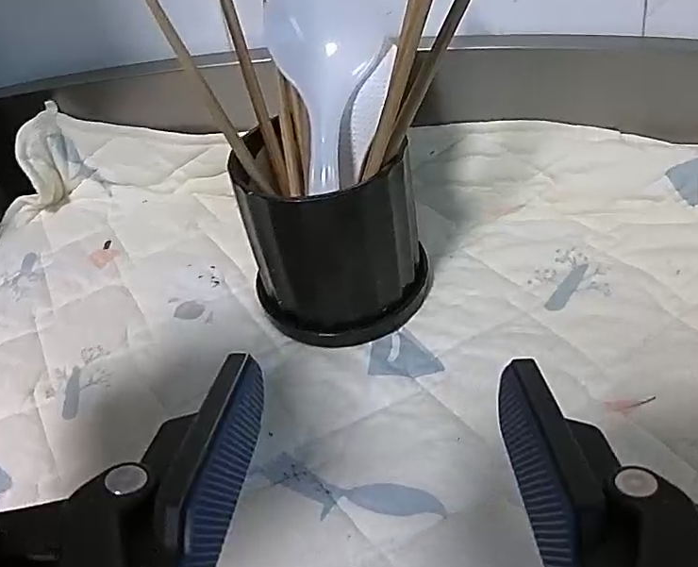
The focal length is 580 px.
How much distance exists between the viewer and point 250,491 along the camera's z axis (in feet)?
0.95

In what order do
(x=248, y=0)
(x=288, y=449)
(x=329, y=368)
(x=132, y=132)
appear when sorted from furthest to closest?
(x=132, y=132), (x=248, y=0), (x=329, y=368), (x=288, y=449)

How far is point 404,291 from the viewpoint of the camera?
1.179 feet

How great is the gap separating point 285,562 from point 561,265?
0.25m

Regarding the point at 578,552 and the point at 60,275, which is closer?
the point at 578,552

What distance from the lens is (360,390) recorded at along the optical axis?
32.9 cm

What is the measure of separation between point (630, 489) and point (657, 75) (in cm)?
38.8

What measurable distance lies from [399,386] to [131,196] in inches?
12.67

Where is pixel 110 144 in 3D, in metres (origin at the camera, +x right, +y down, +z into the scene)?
(-0.220, -0.122, 0.489)

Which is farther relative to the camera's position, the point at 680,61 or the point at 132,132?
the point at 132,132

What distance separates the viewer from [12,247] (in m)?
0.48

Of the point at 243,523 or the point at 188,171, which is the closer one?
the point at 243,523

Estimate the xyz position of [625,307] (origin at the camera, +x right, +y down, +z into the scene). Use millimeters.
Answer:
(173, 18, 334)

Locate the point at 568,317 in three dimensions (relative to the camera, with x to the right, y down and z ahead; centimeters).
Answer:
(13.4, 2.3, 33.9)

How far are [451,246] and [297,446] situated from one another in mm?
179

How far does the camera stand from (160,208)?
0.49 meters

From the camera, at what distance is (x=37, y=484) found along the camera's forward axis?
0.30 metres

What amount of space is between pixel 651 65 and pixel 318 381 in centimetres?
32.2

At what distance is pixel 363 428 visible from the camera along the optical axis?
1.021 ft

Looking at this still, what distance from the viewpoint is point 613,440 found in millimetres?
276

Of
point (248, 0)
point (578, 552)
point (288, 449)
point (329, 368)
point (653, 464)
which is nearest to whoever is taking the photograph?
point (578, 552)

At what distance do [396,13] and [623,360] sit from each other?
0.959ft

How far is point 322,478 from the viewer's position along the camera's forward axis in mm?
292
